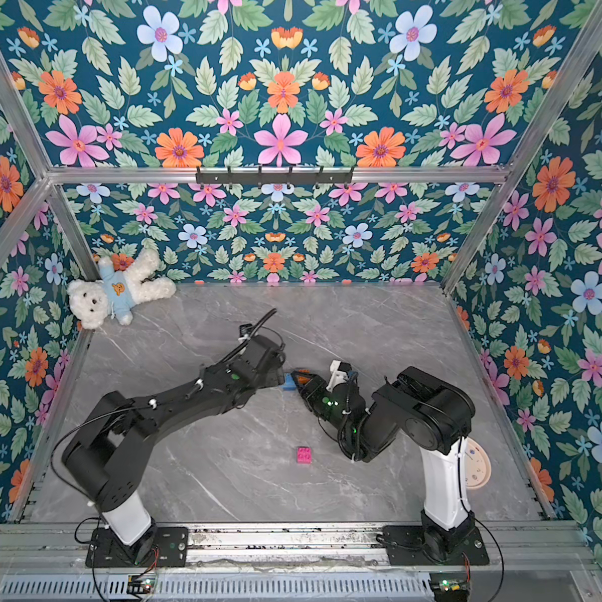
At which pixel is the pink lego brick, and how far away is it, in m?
(305, 454), 0.858 m
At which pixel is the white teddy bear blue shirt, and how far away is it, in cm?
(113, 294), 109.9 cm
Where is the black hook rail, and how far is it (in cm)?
(289, 178), 93.1 cm
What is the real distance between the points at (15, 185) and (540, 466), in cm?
141.5
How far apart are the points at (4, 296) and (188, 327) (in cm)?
47.1
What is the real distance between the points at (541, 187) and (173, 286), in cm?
99.6
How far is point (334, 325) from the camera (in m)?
1.120
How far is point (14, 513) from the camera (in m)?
0.844
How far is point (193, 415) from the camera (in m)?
0.567
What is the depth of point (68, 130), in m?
0.873
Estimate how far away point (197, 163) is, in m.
0.939
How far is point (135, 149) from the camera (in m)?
0.913
